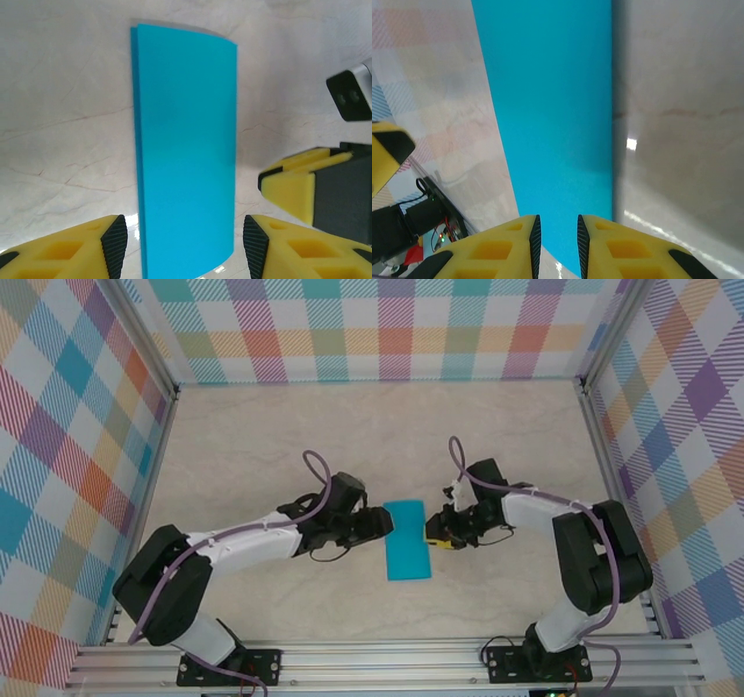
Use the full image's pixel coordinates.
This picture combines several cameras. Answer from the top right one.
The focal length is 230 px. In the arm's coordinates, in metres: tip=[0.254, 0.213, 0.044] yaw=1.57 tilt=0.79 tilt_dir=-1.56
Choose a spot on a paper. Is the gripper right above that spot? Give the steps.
Paper: pixel (552, 104)
Spot straight below the gripper: (605, 189)
Gap right in the picture ≈ -0.037 m
Gap up in the picture ≈ 0.036 m
Picture right, in the arm's axes = (cos(yaw), sin(yaw)) = (cos(1.57), sin(1.57)) = (0.001, 1.000)
Picture up, in the arm's axes = (-sin(yaw), cos(yaw)) = (-1.000, 0.001)
Move = gap right * picture right + gap up * picture up = -0.037 * (0.001, 1.000) + 0.036 * (-1.000, 0.001) = (-0.036, -0.037) m
Goal = tip + move = (0.254, 0.213) + (-0.036, -0.037) = (0.218, 0.176) m
Length of the move = sqrt((-0.036)^2 + (-0.037)^2) = 0.052 m
Lined up (within 0.02 m)? 0.052 >= 0.02, so no
